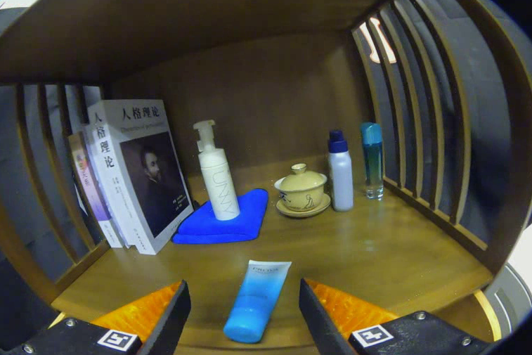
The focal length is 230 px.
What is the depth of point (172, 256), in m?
0.310
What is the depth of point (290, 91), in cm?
38.7
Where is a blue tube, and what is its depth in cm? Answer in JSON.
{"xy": [251, 313], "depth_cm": 15.1}
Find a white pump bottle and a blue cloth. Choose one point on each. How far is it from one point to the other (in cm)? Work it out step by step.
White pump bottle: at (213, 162), depth ≈ 34.3 cm
Blue cloth: at (201, 231), depth ≈ 33.1 cm
Difference across the image ≈ 11.9 cm
Depth difference = 34.3 − 33.1 = 1.2 cm
Straight-line distance = √(difference across the image² + depth difference²) = √(11.9² + 1.2²) = 12.0 cm
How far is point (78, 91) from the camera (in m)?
0.322
